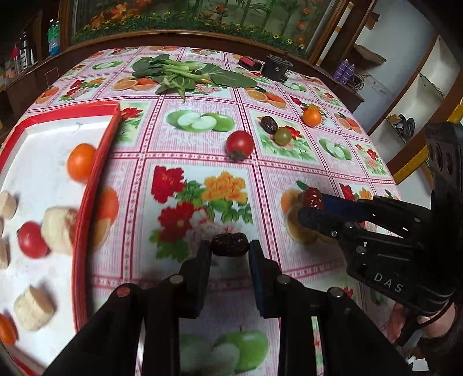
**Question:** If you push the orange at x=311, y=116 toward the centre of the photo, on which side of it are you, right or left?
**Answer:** right

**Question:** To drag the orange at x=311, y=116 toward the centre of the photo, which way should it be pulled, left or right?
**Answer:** left

